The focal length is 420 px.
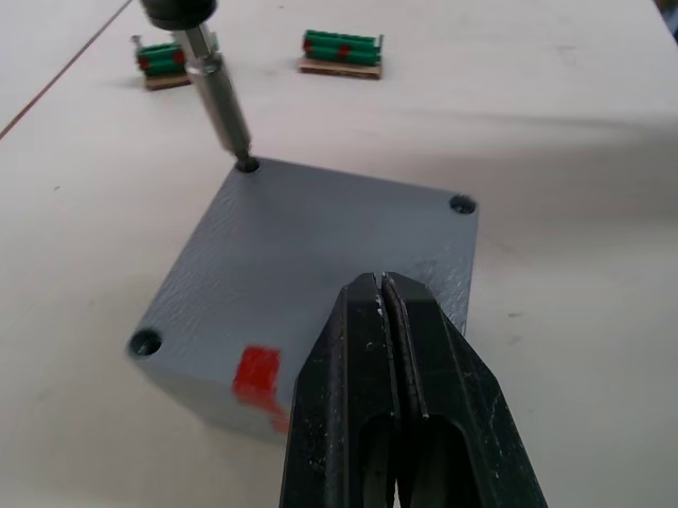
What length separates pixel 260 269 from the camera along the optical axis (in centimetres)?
11.1

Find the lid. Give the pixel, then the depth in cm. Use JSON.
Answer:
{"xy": [318, 243], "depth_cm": 11.6}

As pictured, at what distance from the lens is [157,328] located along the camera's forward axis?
10.2 cm

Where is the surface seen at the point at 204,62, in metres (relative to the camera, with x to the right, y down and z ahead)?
(-0.033, -0.048, 0.103)

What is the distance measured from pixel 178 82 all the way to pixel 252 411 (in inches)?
8.41

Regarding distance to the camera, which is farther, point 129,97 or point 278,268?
point 129,97

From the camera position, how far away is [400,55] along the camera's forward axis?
0.889 feet

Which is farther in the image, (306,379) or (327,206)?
(327,206)

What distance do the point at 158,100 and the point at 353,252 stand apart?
0.627ft

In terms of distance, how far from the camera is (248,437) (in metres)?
0.14

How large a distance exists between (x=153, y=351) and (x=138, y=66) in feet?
0.69

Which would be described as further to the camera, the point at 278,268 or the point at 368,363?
the point at 278,268

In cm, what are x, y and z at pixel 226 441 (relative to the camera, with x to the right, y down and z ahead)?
(-3.7, 6.2, 13.6)

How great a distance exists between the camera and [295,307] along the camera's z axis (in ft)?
0.34

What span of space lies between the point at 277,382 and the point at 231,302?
24 mm

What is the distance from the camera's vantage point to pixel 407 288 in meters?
0.09

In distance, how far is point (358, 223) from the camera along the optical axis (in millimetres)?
121

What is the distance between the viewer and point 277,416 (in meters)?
0.10
